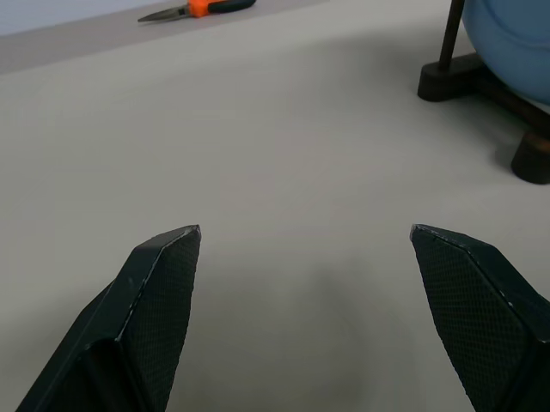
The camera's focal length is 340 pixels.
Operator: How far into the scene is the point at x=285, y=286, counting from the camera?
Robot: 126mm
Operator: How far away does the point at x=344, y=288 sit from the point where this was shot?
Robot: 123mm
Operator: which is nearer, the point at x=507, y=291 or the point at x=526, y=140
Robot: The point at x=507, y=291
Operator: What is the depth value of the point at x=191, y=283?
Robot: 91mm
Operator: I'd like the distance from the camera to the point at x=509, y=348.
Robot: 61mm
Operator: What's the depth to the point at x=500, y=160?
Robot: 185mm
